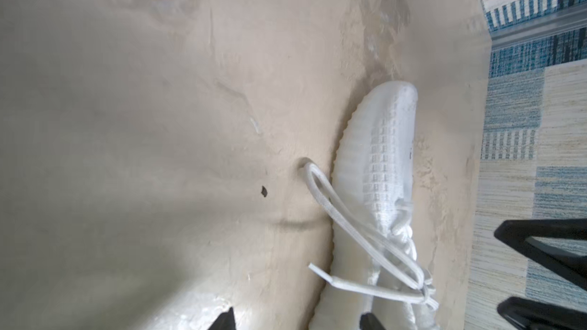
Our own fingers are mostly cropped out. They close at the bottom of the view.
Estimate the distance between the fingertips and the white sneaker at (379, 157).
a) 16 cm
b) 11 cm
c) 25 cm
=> b
